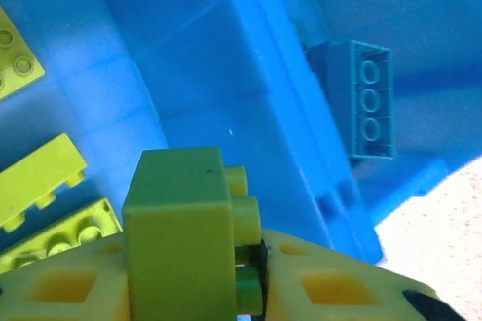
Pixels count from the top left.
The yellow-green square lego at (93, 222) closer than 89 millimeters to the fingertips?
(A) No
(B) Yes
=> (A) No
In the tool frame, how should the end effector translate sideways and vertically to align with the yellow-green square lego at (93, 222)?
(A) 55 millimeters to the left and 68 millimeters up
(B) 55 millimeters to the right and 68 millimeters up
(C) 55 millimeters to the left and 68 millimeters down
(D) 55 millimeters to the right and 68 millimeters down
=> (C) 55 millimeters to the left and 68 millimeters down
